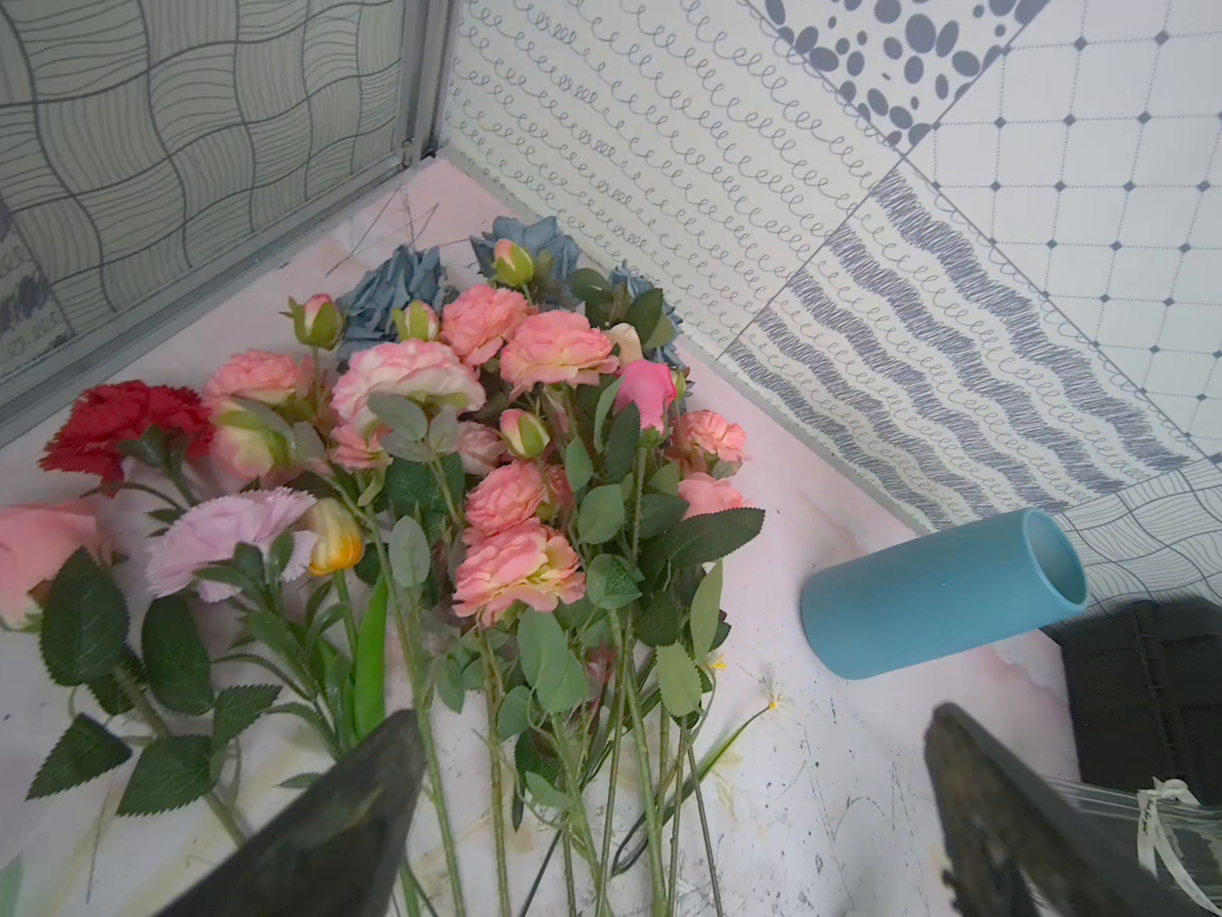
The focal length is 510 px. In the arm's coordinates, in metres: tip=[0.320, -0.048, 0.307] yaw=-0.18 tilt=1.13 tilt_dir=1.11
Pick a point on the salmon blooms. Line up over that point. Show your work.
Salmon blooms: at (517, 470)
Spot straight below the gripper: (426, 786)
Error right in the image ≈ 0.002 m
Error up in the image ≈ 0.159 m
Image right, in the arm's axes = (cos(yaw), sin(yaw)) = (cos(-0.18), sin(-0.18)) = (0.984, -0.179)
Image up, in the arm's axes = (-sin(yaw), cos(yaw)) = (0.179, 0.984)
Move = error right × image right + error up × image up = 0.002 × (0.984, -0.179) + 0.159 × (0.179, 0.984) = (0.030, 0.156) m
Goal = tip + move = (0.320, -0.048) + (0.030, 0.156) = (0.350, 0.108) m
Length of the move = √(0.030² + 0.156²) = 0.159 m
Lined up to begin with (within 0.02 m)? 0.159 ≥ 0.02, so no
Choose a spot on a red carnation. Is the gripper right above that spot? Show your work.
Red carnation: at (122, 419)
Spot straight below the gripper: (426, 786)
Error right in the image ≈ -0.191 m
Error up in the image ≈ 0.145 m
Image right, in the arm's axes = (cos(yaw), sin(yaw)) = (cos(-0.18), sin(-0.18)) = (0.984, -0.179)
Image up, in the arm's axes = (-sin(yaw), cos(yaw)) = (0.179, 0.984)
Move = error right × image right + error up × image up = -0.191 × (0.984, -0.179) + 0.145 × (0.179, 0.984) = (-0.162, 0.177) m
Goal = tip + move = (0.320, -0.048) + (-0.162, 0.177) = (0.158, 0.129) m
Length of the move = √((-0.162)² + 0.177²) = 0.240 m
Lined up (within 0.02 m)? 0.240 ≥ 0.02, so no
